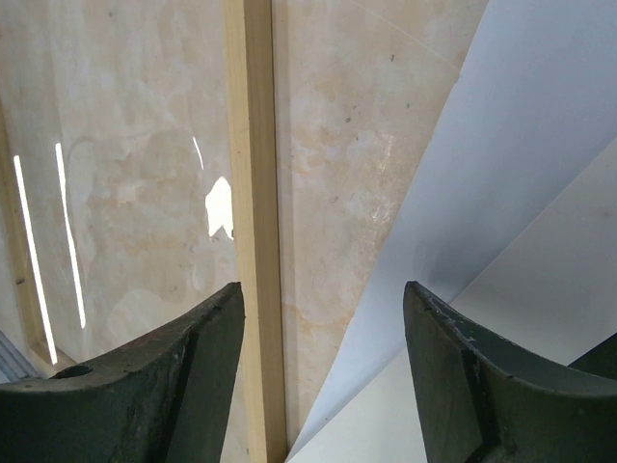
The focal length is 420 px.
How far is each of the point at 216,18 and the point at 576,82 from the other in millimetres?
163

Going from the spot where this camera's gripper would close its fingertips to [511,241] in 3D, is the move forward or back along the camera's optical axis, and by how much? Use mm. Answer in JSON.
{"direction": "back", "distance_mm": 20}

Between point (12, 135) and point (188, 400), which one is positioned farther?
point (12, 135)

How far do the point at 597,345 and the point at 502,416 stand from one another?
77mm

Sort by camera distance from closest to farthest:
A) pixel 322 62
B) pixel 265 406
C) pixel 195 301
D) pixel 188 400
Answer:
1. pixel 188 400
2. pixel 322 62
3. pixel 265 406
4. pixel 195 301

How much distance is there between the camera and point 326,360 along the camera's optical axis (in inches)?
7.79

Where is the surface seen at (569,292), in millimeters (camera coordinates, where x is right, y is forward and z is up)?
(79, 120, -18)

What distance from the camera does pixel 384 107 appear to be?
0.503ft

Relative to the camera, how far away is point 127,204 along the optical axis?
0.984 feet

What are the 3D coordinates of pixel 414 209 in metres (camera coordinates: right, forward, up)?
(0.039, 0.152, 0.008)

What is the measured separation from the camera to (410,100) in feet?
0.478

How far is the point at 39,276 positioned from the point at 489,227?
48.5 centimetres

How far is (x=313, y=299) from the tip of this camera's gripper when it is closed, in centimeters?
4.9

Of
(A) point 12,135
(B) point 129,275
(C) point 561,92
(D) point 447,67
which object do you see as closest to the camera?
(C) point 561,92

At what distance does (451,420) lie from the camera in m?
0.090

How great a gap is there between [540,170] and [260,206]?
0.117m

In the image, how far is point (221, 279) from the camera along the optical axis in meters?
0.242

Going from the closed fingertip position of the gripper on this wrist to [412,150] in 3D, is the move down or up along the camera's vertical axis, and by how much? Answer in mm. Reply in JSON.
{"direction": "up", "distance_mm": 51}

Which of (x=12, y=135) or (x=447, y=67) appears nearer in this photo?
(x=447, y=67)

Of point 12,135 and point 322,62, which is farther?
point 12,135

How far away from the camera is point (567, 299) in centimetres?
12.1

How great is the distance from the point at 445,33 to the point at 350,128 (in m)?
0.049

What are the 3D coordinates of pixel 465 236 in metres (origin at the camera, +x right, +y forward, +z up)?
(0.054, 0.140, -0.002)

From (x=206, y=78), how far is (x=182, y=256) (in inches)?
4.27

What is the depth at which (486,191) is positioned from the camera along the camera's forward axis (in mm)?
132

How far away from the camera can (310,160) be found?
0.596 feet

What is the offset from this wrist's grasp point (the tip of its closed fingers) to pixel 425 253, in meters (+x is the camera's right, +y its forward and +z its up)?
(0.038, 0.003, 0.013)
